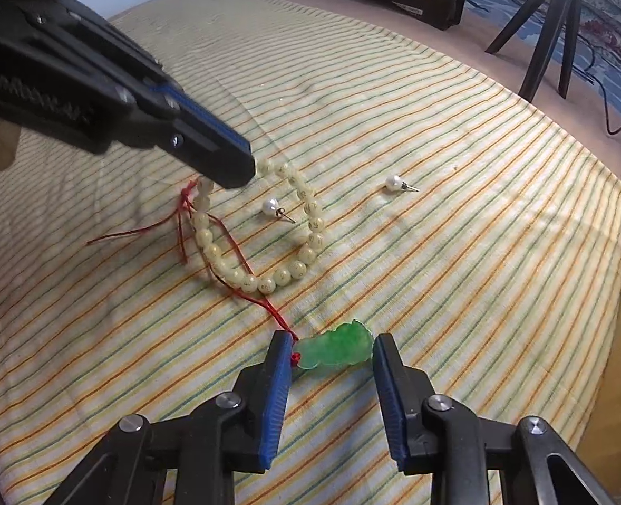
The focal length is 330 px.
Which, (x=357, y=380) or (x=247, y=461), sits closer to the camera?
(x=247, y=461)

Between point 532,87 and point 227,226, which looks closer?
point 227,226

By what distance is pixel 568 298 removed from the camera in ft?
0.45

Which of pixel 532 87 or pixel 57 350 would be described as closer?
pixel 57 350

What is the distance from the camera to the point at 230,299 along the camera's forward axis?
137mm

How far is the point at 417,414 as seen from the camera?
72mm

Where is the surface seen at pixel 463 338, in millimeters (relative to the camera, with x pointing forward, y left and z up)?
(129, -67, -38)

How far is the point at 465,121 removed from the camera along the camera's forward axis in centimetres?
20.7

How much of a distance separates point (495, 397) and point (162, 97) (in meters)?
0.17

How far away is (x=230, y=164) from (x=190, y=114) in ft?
0.09

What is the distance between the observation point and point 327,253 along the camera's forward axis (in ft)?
0.49

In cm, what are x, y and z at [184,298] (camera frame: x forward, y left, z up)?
(13.7, 5.6, -2.0)

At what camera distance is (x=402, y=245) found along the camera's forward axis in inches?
5.99

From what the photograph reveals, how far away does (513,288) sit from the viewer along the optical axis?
0.14 m

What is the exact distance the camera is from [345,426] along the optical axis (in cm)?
11.2

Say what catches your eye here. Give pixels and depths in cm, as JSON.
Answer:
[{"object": "green jade pendant", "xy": [337, 352], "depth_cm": 11.9}]

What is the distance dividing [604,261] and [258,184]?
0.23 metres
